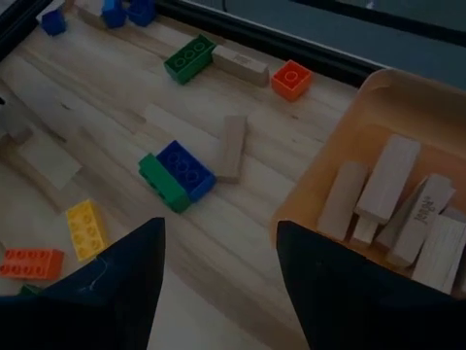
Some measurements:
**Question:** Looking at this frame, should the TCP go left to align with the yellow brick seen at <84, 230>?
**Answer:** yes

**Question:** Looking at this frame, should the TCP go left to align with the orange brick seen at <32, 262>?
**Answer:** yes

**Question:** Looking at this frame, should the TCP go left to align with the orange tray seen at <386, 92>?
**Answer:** no

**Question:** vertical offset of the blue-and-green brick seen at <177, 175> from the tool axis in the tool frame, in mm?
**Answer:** 59 down

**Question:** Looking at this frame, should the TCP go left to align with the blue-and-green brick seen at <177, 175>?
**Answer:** yes

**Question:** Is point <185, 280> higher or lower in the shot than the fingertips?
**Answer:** lower

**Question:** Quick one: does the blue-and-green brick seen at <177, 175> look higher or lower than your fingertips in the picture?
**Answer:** higher

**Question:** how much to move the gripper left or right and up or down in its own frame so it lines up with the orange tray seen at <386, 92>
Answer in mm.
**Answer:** 167 right and 26 up

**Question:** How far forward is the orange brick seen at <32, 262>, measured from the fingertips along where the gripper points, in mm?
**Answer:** 186

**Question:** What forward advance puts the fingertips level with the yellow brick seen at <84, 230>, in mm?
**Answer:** 199

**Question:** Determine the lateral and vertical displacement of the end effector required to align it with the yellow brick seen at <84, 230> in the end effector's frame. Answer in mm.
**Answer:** 130 left and 117 down

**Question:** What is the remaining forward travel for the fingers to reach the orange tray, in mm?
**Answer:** 205

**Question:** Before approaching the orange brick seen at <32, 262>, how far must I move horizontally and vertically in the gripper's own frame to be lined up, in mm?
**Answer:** 186 left and 149 down

